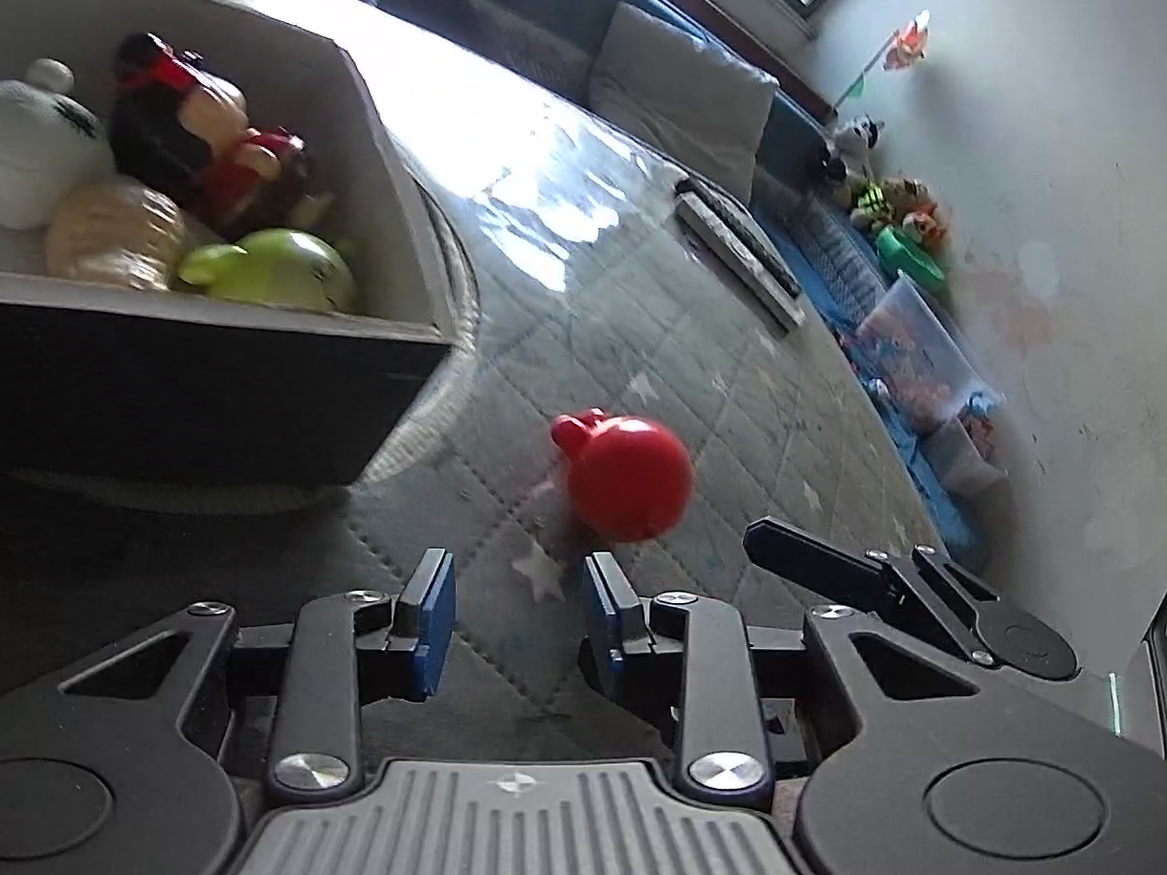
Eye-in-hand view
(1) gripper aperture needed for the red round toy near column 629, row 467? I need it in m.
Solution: 0.045
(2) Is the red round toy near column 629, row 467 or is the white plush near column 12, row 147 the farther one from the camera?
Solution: red round toy
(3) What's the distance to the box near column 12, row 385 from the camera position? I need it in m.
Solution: 0.129
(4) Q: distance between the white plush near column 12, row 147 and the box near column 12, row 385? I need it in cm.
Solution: 8.8
